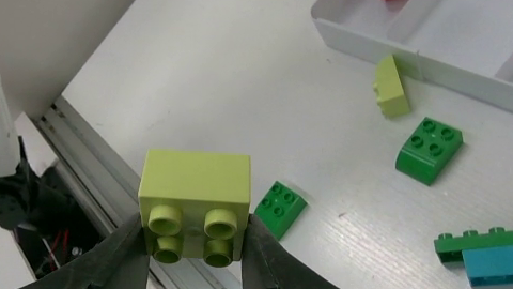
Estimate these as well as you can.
Q: For a 1 inch opening, is the green brick at (429, 150) narrow enough? Return a boolean.
A: False
Q: Would the yellow-green brick at (193, 194) go between two walls 3 inches apart? Return a boolean.
A: True
Q: What's the straight distance from the yellow-green brick at (193, 194) over to the green brick at (429, 150)?
A: About 11.1 inches
Q: the green brick at (429, 150) vs the yellow-green brick at (193, 194), which is further away
A: The green brick
